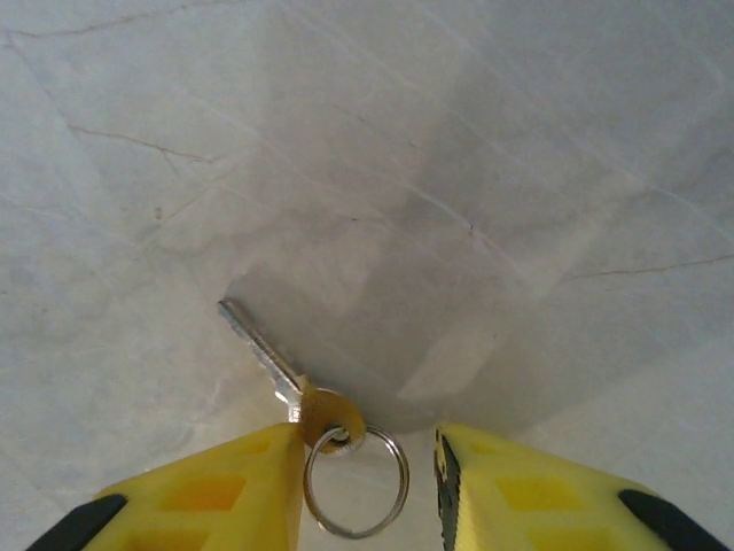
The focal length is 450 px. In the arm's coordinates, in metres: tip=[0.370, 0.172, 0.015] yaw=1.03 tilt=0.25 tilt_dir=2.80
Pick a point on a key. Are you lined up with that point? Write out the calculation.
Key: at (263, 344)
Going straight down, the gripper lands at: (368, 446)
Error right in the image ≈ -0.021 m
Error up in the image ≈ 0.023 m
Image right, in the arm's axes = (cos(yaw), sin(yaw)) = (cos(1.03), sin(1.03)) = (0.515, 0.857)
Image up, in the arm's axes = (-sin(yaw), cos(yaw)) = (-0.857, 0.515)
Move = error right × image right + error up × image up = -0.021 × (0.515, 0.857) + 0.023 × (-0.857, 0.515) = (-0.031, -0.006) m
Goal = tip + move = (0.370, 0.172) + (-0.031, -0.006) = (0.339, 0.166) m
Distance to move = √((-0.031)² + (-0.006)²) = 0.032 m
Lined up (within 0.02 m)? 0.032 ≥ 0.02, so no
